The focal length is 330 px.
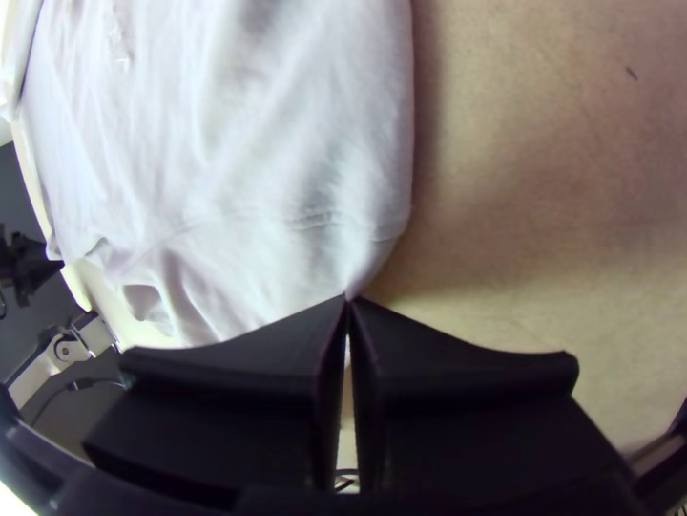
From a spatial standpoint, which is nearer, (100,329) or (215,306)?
(215,306)

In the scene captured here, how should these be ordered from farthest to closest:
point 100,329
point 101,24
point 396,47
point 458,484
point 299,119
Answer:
1. point 100,329
2. point 101,24
3. point 299,119
4. point 396,47
5. point 458,484

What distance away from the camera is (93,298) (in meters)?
0.413

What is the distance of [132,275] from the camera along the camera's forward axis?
0.199 metres

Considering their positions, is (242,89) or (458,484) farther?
(242,89)

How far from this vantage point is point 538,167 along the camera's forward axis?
0.067m

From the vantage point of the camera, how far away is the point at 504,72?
59 millimetres

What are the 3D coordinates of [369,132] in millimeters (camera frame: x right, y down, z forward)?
(6, -31, 77)

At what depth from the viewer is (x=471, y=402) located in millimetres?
38

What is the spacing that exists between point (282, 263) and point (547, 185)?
88mm

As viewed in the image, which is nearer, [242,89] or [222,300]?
[242,89]

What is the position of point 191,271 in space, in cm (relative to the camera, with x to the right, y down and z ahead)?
(-8.1, 0.9, 16.1)

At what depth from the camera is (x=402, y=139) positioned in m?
0.074

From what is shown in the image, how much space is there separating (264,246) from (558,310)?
102mm

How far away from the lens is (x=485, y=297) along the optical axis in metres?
0.093

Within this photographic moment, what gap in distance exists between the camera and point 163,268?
17.3 centimetres

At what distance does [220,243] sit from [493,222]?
0.347 ft

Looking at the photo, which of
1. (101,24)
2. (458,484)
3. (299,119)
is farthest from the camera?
(101,24)

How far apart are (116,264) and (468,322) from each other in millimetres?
245

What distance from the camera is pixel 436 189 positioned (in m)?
0.083

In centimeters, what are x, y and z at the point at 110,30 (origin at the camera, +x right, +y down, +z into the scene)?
(-12.3, -11.2, 10.5)

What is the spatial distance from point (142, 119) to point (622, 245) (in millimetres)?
191

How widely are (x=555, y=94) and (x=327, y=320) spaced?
7.5cm
